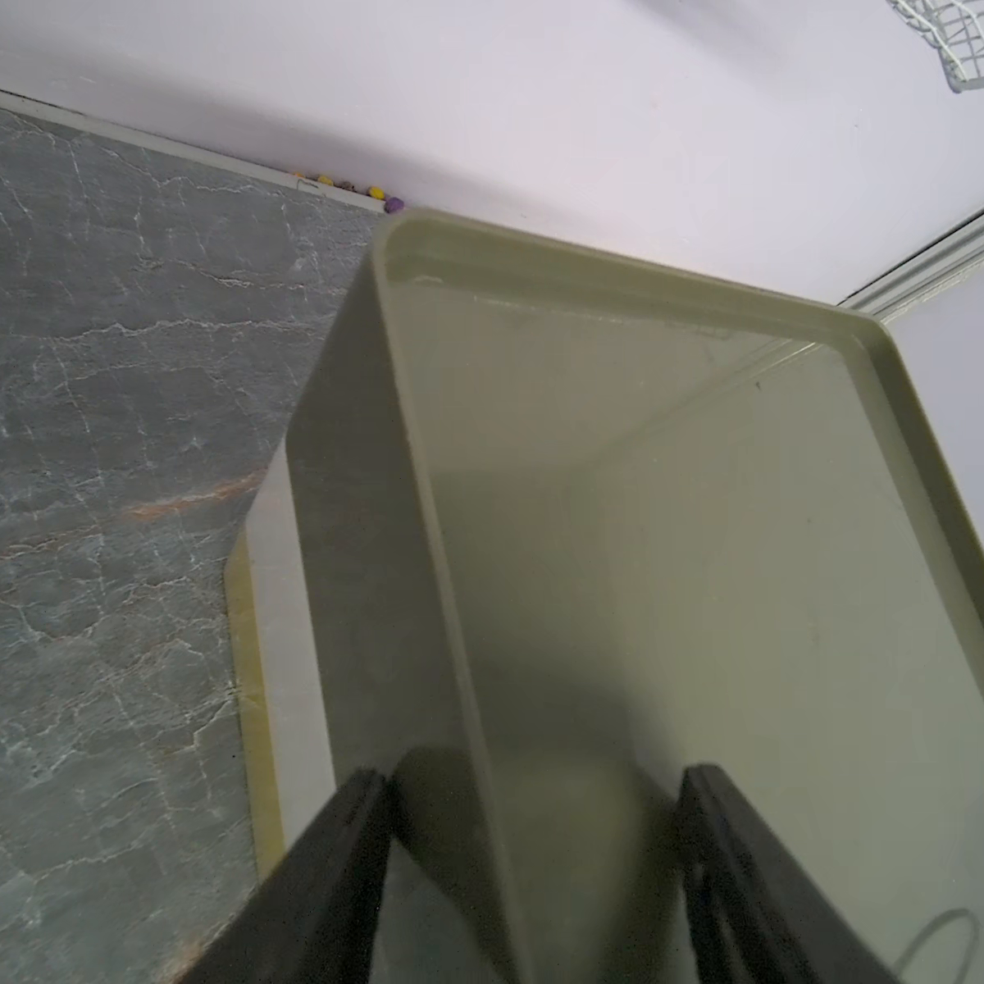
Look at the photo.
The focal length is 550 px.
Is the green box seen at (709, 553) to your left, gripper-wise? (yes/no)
no
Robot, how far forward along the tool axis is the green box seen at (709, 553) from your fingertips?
Measured along the approach axis, the fingertips are short of the green box seen at (709, 553) by 0.044 m.
